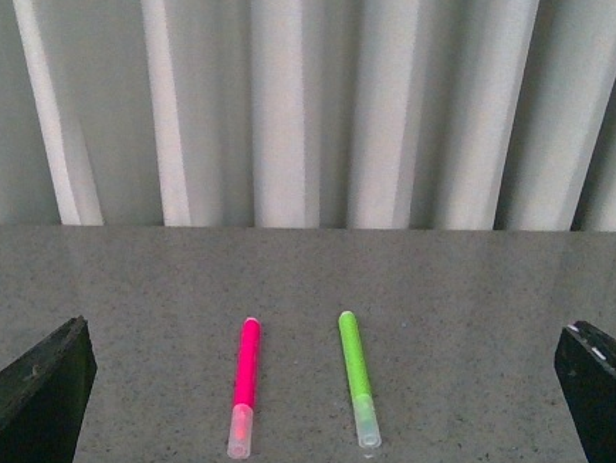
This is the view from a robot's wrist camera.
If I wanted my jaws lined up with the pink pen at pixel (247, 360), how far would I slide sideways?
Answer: left 1.0 in
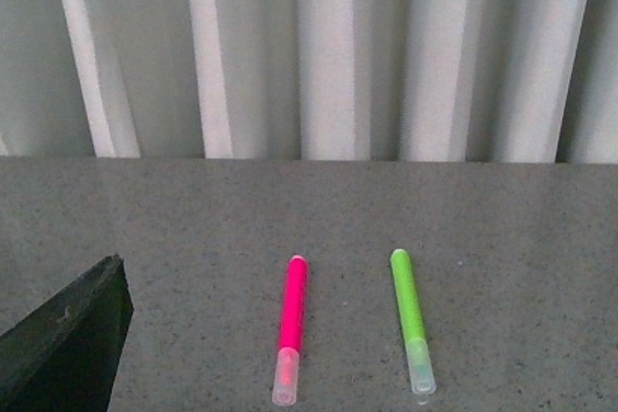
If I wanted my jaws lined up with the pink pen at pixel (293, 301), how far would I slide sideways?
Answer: left 1.0 in
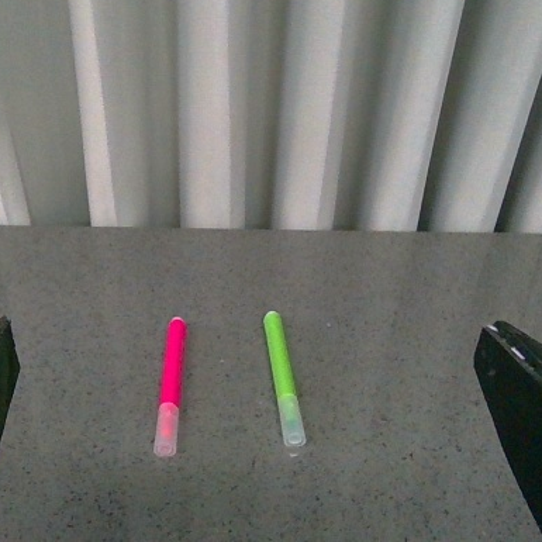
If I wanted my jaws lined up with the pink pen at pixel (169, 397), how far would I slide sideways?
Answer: left 1.0 in
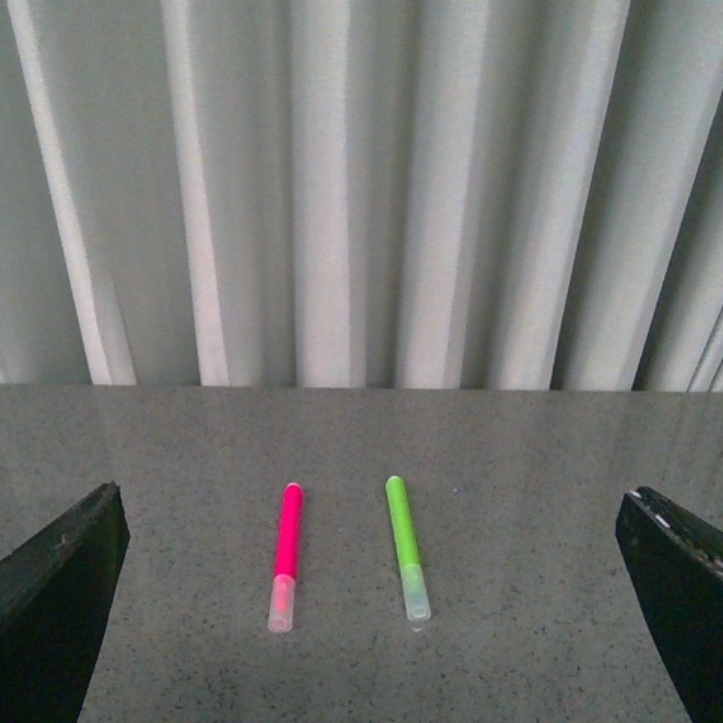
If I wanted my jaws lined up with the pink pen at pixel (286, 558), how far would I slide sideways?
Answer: left 1.1 in
